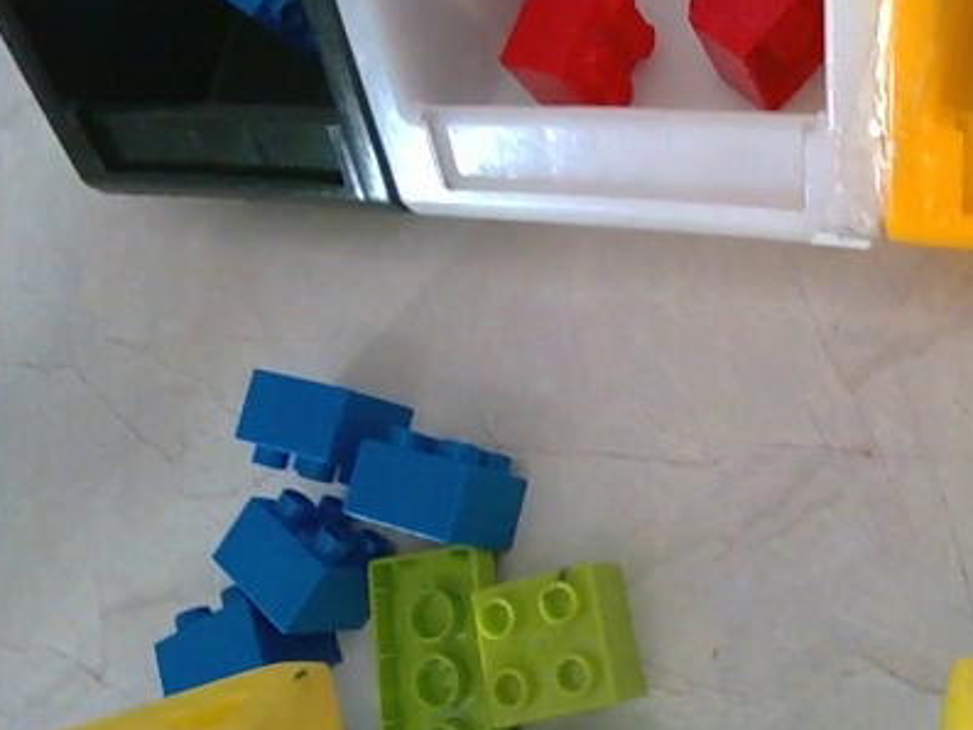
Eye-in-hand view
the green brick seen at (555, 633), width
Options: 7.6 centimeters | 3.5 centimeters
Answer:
3.5 centimeters
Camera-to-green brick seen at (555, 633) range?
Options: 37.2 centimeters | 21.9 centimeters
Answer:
21.9 centimeters
